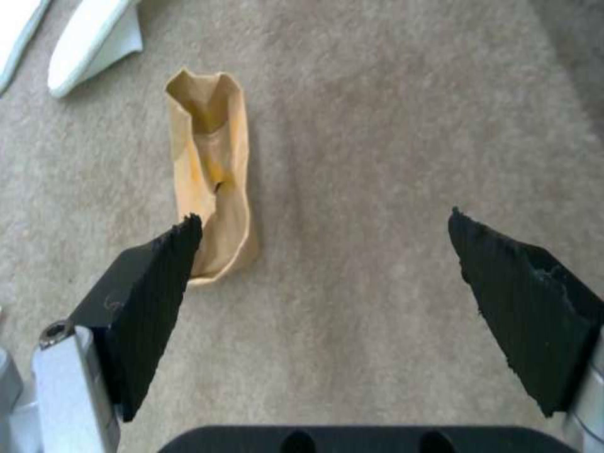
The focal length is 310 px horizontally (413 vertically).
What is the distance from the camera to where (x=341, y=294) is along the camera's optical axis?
32.0cm

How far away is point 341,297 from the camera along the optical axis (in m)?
0.32

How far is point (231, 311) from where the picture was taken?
0.33m

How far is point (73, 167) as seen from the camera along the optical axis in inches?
15.27

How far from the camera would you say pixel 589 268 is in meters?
0.30

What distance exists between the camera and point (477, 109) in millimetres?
357

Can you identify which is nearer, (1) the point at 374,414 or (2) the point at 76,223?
(1) the point at 374,414

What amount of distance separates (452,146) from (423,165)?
0.04m

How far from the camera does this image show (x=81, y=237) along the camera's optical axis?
1.193 ft

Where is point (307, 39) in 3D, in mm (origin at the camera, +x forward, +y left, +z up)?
(403, -8, 187)

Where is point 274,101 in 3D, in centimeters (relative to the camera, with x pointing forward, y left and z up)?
(38.5, 3.6, 11.9)

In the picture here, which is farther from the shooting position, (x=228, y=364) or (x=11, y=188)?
(x=11, y=188)

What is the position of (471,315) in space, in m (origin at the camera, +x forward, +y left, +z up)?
(0.303, -0.169, -0.066)

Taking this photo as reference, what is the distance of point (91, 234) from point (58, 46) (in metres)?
0.20

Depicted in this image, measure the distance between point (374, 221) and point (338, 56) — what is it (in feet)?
0.57

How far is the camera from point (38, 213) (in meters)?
0.38

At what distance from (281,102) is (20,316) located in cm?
35.5

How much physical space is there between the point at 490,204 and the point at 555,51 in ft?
0.58

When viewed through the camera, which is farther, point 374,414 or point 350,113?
point 350,113

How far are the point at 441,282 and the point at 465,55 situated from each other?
0.22 m

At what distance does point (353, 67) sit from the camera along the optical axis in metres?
0.39
